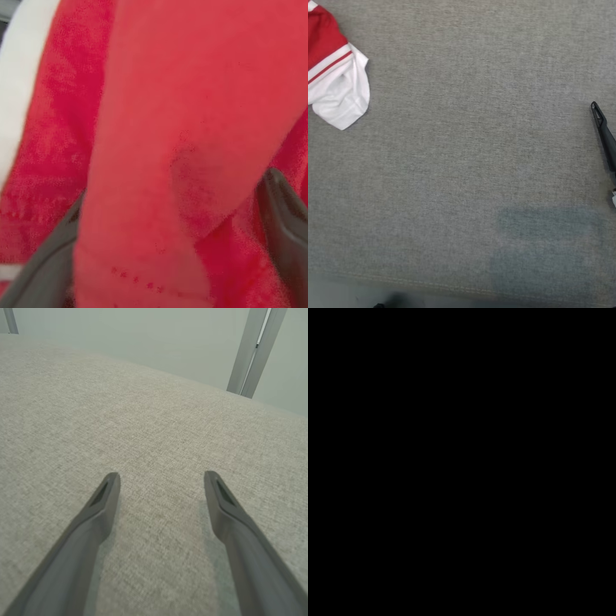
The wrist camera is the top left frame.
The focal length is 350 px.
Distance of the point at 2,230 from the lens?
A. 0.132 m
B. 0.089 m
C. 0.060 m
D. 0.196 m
B. 0.089 m

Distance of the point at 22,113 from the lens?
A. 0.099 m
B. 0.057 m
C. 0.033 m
A. 0.099 m

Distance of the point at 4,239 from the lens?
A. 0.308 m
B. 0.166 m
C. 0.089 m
C. 0.089 m

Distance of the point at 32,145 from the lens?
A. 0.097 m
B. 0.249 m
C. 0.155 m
A. 0.097 m

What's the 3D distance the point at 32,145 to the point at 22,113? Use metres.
0.009 m.

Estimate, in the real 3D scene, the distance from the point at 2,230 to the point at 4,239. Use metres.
0.002 m.

